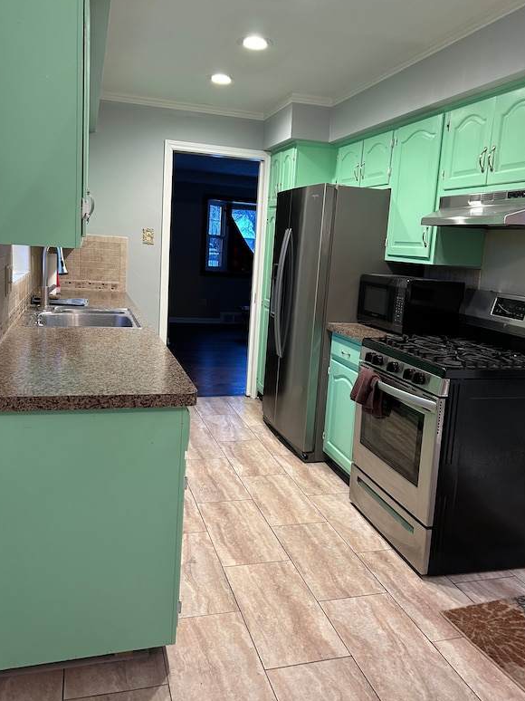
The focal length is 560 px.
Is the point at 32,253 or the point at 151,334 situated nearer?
the point at 151,334

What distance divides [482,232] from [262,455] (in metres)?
1.89

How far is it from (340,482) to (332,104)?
2.68 metres

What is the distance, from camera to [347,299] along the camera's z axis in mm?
3506

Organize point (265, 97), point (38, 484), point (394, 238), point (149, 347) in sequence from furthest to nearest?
point (265, 97), point (394, 238), point (149, 347), point (38, 484)

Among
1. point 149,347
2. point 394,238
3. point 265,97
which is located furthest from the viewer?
point 265,97

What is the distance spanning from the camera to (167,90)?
4.06 meters

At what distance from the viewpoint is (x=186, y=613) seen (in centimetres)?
206

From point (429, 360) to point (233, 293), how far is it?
732 cm

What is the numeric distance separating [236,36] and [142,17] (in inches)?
19.2

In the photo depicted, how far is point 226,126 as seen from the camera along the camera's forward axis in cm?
458

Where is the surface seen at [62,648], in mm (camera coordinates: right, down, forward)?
(-578, 857, 1650)

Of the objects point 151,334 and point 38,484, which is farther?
point 151,334

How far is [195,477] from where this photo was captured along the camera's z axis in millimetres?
3245

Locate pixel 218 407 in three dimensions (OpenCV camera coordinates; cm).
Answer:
(-36, 47, 470)

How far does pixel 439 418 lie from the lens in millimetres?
2262

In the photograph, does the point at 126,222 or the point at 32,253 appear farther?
the point at 126,222

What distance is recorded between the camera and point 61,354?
197cm

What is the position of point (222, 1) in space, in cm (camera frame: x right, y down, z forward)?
(-18, -158, 251)

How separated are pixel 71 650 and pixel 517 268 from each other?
248cm

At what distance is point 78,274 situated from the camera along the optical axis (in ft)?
14.3

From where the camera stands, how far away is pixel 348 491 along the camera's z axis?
3.23 metres

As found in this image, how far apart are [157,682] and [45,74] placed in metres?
1.71
